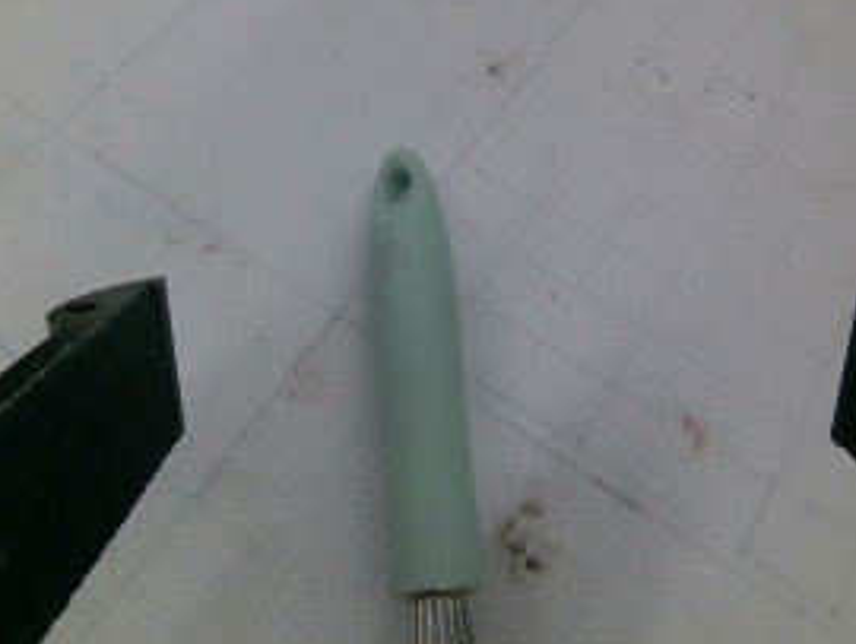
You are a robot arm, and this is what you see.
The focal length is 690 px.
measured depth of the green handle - 18.7 cm
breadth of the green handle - 2.2 cm
